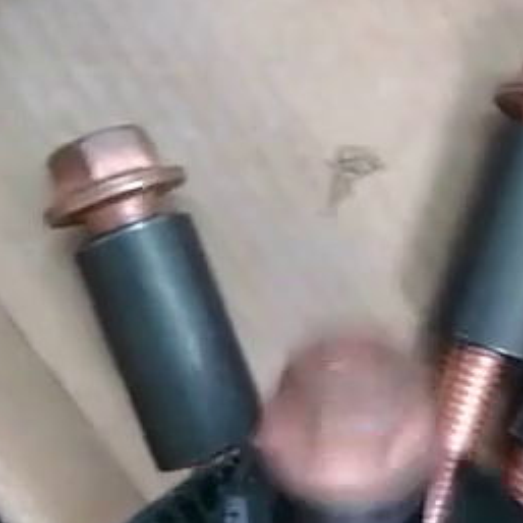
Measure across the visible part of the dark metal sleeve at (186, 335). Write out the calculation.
True span ~ 1.8 cm
Opposite edges: (117, 362), (229, 319)
Apparent span = sqrt((229 - 117)**2 + (362 - 319)**2) = 120 px
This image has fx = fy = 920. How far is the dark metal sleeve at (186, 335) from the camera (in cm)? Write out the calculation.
Distance = focal length * true span / apparent span = 920 * 1.8 / 120 = 13.8 cm
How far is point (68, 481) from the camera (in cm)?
12.6
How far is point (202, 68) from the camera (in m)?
0.152
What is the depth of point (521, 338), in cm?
14.4
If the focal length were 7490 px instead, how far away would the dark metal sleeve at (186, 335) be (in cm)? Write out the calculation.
Distance = focal length * true span / apparent span = 7490 * 1.8 / 120 = 112.3 cm
